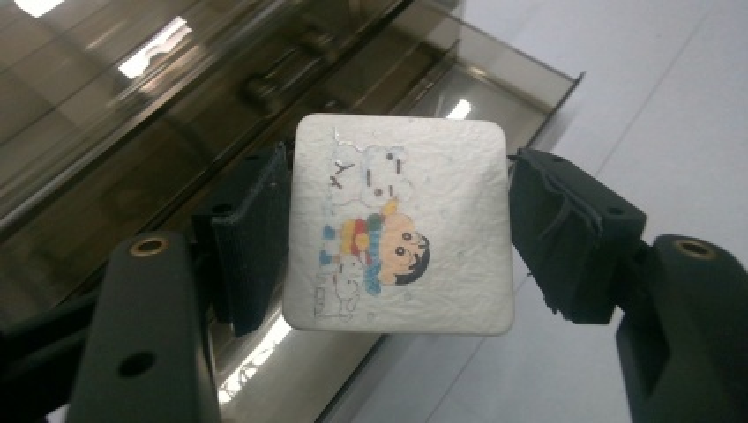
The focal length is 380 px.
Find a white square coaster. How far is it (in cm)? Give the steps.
Pixel: (401, 240)
Opposite edges: (289, 221), (508, 228)
Size in the image = √((508 − 289)² + (228 − 221)²) = 219 px
Actual size ≈ 5.5 cm
Distance from the camera = focal length × actual size ÷ size in the image = 380 × 5.5 ÷ 219 = 9.5 cm
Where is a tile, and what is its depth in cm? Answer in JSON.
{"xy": [540, 374], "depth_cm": 15.3}
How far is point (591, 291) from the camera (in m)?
0.08
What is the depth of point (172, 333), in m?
0.05
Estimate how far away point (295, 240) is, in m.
0.10
